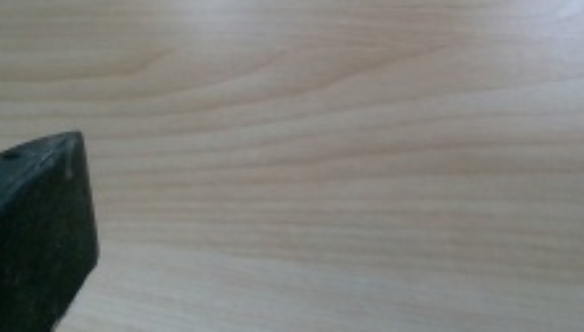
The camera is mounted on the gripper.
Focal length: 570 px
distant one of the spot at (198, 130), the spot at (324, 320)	The spot at (198, 130)
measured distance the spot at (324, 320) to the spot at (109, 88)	134 millimeters
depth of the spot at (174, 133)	200 millimeters
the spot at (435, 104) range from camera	177 millimeters
